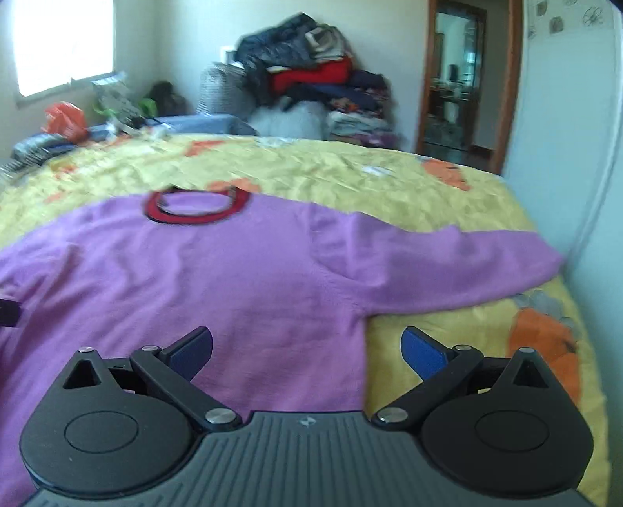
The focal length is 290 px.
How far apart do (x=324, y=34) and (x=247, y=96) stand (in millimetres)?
720

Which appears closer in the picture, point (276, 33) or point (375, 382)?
point (375, 382)

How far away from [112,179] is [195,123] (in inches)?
21.68

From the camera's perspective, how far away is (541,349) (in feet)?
0.623

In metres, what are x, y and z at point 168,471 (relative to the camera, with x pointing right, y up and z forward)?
(-0.025, -0.038, 0.036)

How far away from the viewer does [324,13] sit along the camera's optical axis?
1.770m

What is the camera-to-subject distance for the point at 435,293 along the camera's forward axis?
0.805ft

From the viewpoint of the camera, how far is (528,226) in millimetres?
377

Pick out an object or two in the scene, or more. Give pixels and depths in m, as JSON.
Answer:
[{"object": "sweater", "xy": [233, 280], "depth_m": 0.257}]

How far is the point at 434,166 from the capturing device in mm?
581

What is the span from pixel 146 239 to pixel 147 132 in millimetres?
832

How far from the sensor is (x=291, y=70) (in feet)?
5.524

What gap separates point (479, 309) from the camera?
23.4 cm

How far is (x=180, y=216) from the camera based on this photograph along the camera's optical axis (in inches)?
14.41

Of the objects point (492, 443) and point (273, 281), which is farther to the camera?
point (273, 281)

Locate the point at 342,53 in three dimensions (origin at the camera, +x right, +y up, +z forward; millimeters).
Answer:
(211, 1354, 1645)

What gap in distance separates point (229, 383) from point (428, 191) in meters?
0.419

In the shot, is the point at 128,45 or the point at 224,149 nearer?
the point at 224,149
